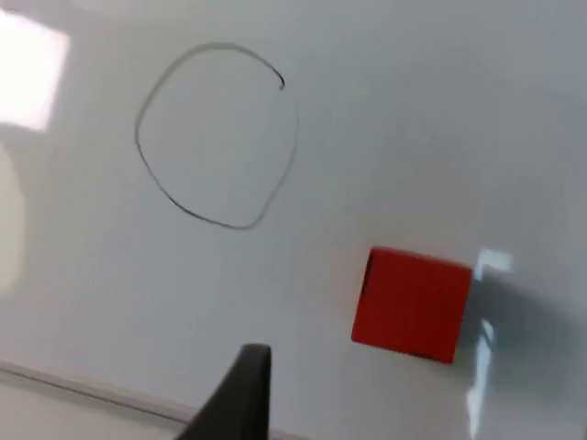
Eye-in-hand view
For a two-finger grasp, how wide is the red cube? 4.9 cm
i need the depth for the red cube 27.5 cm
